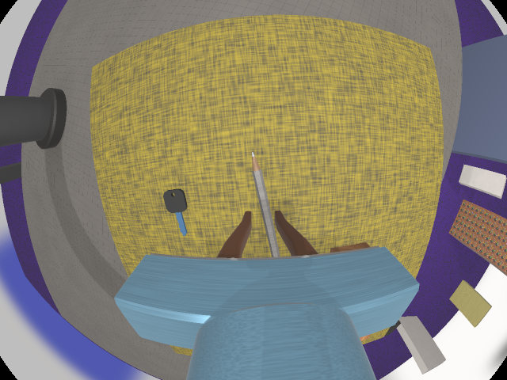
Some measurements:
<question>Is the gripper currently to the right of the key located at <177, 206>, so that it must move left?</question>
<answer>yep</answer>
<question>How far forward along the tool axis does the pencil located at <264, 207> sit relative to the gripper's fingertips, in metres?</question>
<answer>Still 0.006 metres.</answer>
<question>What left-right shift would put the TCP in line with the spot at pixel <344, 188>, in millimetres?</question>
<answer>Approximately 77 millimetres to the right.</answer>
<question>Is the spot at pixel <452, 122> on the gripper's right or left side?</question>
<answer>right</answer>
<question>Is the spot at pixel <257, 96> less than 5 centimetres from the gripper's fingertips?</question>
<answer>nope</answer>
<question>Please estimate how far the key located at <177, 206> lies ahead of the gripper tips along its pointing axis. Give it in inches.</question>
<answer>About 0.5 inches along the axis.</answer>
